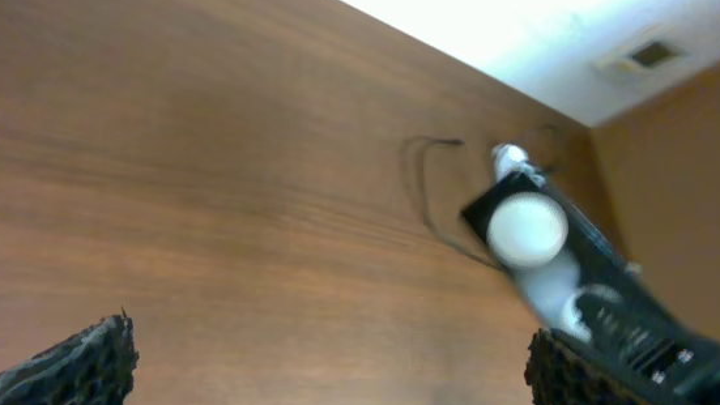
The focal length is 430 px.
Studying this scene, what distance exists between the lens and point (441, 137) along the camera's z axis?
732 millimetres

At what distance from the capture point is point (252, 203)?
0.48 m

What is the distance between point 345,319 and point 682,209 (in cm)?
83.4

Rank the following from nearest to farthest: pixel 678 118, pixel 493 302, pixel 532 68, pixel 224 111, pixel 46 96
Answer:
pixel 46 96 < pixel 224 111 < pixel 493 302 < pixel 532 68 < pixel 678 118

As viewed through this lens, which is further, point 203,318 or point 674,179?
point 674,179

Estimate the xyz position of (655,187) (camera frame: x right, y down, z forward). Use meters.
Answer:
(0.667, -0.034, 0.982)

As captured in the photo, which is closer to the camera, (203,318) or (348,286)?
(203,318)

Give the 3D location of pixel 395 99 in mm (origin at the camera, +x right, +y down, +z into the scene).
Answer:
(57, -168, 698)

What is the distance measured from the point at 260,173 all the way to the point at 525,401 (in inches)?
19.75

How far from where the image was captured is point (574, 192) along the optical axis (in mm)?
942

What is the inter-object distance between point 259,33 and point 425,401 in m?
0.53

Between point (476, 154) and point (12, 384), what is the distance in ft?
2.52

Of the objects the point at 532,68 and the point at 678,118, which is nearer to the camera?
the point at 532,68

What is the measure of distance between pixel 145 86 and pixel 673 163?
105.9 cm

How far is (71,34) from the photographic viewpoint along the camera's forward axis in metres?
0.43

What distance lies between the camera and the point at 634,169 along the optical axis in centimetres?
102.7

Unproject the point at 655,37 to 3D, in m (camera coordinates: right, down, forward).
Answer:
(0.571, -0.320, 0.836)

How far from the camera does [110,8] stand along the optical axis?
1.518ft

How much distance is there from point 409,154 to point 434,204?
0.09 metres

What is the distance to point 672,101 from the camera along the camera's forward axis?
0.99m

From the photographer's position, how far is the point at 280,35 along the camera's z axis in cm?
59.9

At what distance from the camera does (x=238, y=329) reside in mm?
425

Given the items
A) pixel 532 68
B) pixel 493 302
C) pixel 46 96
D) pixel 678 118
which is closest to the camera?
pixel 46 96
